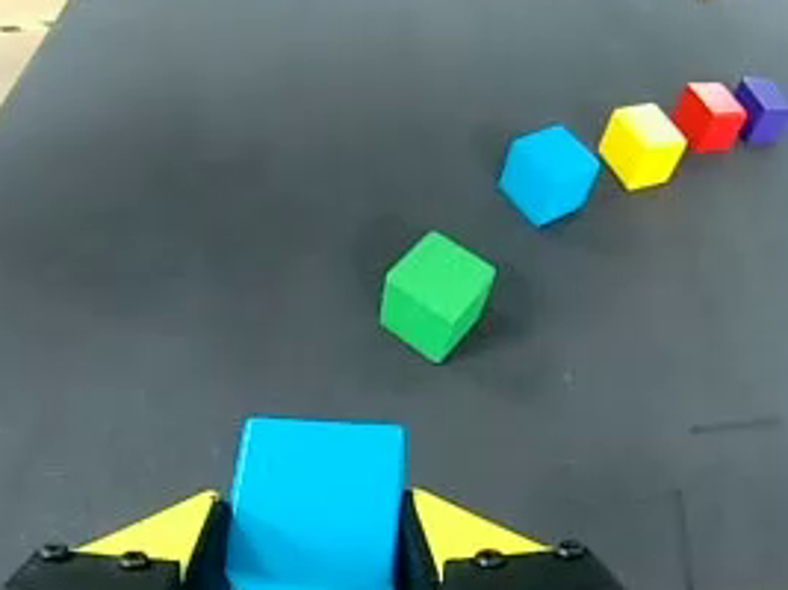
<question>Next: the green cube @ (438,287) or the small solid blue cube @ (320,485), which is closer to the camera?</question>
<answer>It looks like the small solid blue cube is nearer.</answer>
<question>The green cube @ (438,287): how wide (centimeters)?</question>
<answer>I'd estimate 3.3 cm.</answer>
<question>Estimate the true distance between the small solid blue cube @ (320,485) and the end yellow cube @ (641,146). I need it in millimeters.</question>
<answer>About 250 mm apart.</answer>
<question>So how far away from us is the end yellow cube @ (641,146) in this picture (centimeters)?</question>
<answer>It's 27.3 cm away.</answer>
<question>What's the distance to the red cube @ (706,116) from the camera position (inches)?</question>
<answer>It's about 11.7 in away.</answer>
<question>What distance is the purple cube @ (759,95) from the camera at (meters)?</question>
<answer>I'd estimate 0.307 m.</answer>
